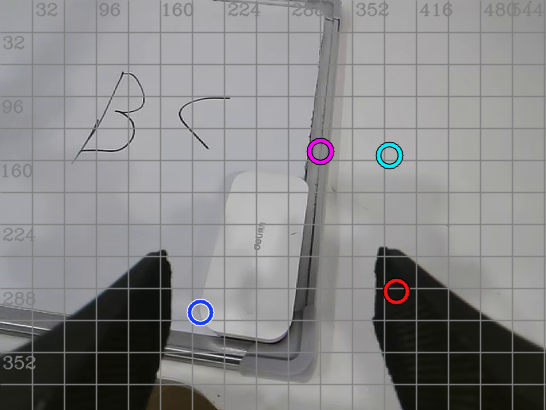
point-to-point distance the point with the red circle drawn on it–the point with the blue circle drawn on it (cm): 20.2
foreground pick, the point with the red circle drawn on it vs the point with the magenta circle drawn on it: point with the red circle drawn on it
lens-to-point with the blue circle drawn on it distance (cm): 27.8
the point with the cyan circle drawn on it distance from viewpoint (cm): 40.4
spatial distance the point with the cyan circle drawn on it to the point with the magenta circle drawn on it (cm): 6.8
